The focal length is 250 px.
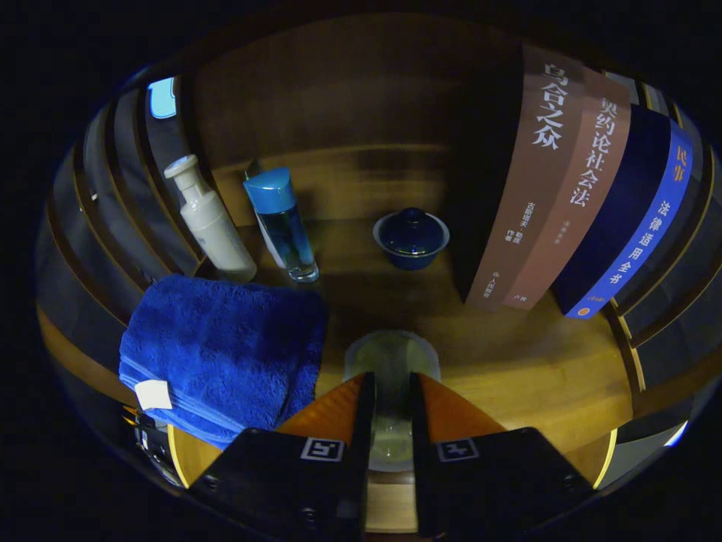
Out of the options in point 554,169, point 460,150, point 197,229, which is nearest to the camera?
point 554,169

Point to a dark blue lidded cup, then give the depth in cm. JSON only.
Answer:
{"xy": [411, 239], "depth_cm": 22.5}

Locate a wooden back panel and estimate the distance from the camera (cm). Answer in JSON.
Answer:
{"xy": [344, 98], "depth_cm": 19.8}

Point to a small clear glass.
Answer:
(393, 353)

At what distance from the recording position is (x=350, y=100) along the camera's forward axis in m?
0.199

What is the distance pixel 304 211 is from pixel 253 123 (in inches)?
6.31

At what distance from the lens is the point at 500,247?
159 mm

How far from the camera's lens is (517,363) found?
17.1cm

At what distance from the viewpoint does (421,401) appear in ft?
0.321

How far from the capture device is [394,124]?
21.9cm

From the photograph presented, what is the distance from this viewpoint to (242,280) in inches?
10.57

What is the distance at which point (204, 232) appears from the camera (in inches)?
8.13

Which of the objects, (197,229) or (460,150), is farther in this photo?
(460,150)

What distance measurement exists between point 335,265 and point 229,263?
12.2 centimetres

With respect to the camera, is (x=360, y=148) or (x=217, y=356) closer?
(x=217, y=356)

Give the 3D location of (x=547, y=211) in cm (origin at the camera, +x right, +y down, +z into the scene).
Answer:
(12.0, -4.8, 12.3)

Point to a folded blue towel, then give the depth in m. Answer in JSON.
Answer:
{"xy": [224, 350], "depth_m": 0.147}

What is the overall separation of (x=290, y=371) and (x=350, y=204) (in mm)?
241

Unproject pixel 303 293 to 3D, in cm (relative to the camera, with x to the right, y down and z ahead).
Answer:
(-4.7, 2.1, 19.4)

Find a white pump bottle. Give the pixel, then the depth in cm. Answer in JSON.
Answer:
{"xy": [211, 222], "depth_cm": 20.6}

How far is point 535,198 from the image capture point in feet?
0.392

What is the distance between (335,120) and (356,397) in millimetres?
284

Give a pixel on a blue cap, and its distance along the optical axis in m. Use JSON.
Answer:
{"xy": [271, 190], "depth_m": 0.168}
